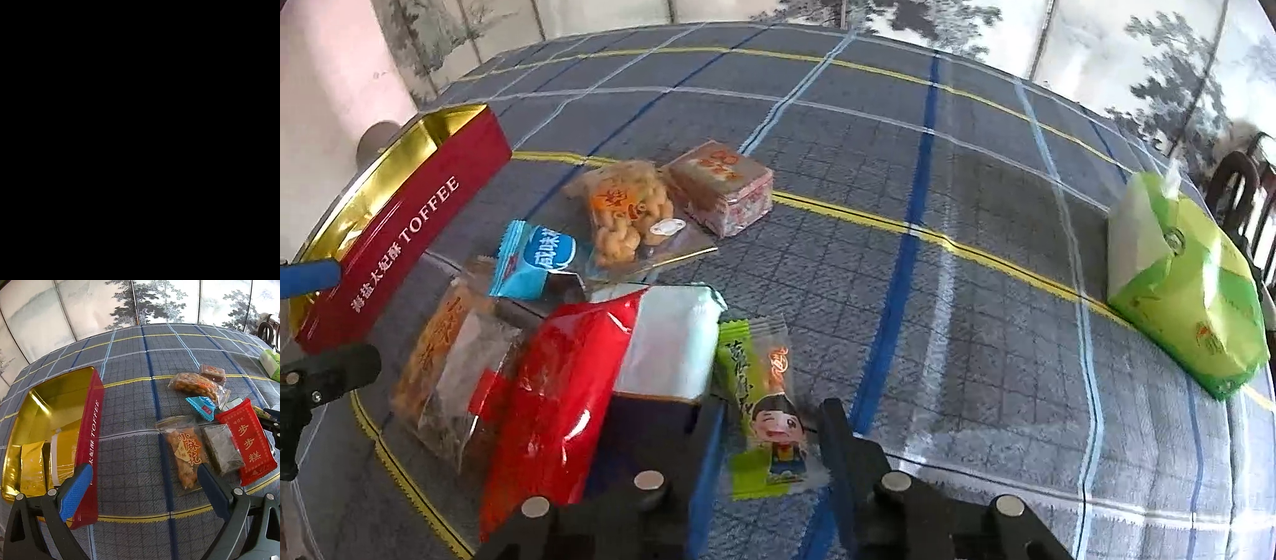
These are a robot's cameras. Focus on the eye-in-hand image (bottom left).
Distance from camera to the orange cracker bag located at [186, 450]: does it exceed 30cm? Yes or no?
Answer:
No.
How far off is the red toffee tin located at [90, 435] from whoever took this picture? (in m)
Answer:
0.157m.
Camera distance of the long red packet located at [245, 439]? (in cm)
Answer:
12.9cm.
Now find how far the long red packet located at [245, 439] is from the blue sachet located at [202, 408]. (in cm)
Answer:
7.3cm.
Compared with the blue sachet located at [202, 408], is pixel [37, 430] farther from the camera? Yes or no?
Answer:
Yes.
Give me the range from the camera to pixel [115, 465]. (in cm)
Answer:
16.0cm.
